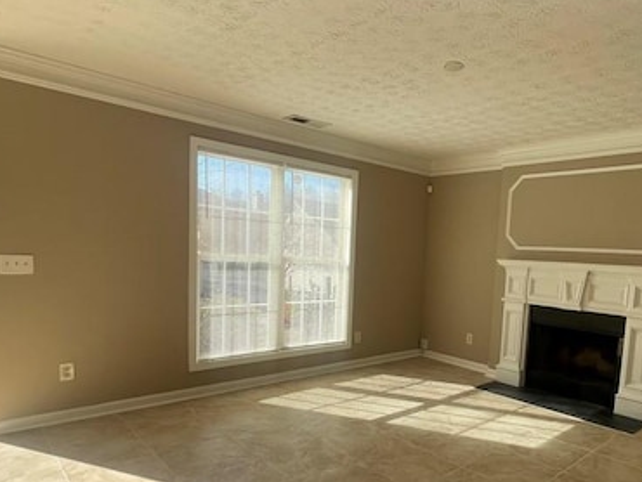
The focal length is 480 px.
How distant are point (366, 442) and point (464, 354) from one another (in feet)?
8.38

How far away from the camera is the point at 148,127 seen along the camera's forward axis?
13.2ft

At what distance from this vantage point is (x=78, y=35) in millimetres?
3143

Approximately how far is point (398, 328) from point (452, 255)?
1.08 metres

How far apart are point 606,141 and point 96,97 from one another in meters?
4.03

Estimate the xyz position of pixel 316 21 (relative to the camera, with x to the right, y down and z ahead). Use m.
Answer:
(0.01, -1.07, 2.59)

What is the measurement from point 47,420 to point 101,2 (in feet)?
8.83

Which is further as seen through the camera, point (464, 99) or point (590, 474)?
point (464, 99)

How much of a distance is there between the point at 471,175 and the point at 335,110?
2.11m

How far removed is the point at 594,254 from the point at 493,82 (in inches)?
80.3

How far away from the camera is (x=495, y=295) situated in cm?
489

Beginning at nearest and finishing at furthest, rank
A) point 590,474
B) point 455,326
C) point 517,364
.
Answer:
point 590,474 → point 517,364 → point 455,326

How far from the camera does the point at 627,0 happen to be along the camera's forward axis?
201 cm

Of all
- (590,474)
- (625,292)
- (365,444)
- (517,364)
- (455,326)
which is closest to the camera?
(590,474)

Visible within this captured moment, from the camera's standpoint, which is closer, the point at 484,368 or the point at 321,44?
the point at 321,44

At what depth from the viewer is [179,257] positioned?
412 cm

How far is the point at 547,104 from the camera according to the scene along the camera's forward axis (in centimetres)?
339

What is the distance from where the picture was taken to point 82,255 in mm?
3753

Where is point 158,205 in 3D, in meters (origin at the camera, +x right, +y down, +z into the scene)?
(-1.20, -0.24, 4.04)

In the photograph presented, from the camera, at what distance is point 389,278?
17.9 feet

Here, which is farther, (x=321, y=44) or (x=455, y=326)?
(x=455, y=326)

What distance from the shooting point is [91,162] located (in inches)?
149

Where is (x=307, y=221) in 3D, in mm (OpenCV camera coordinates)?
(-86, -168, 4854)
